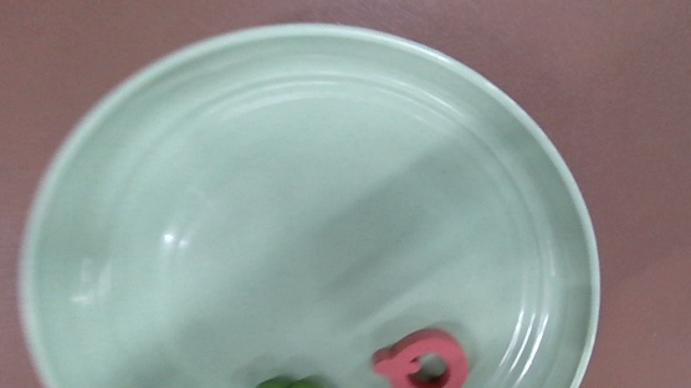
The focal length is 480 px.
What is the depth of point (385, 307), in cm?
19.3
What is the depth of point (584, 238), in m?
0.17
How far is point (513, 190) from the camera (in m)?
0.17
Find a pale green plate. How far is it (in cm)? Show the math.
Location: (310, 182)
Endpoints: (20, 276), (599, 276)
Span in the image = 599 - 20 = 579 px
Physical span ~ 19.4 cm
Distance from the camera = focal length * physical span / span in the image = 480 * 19.4 / 579 = 16.1 cm
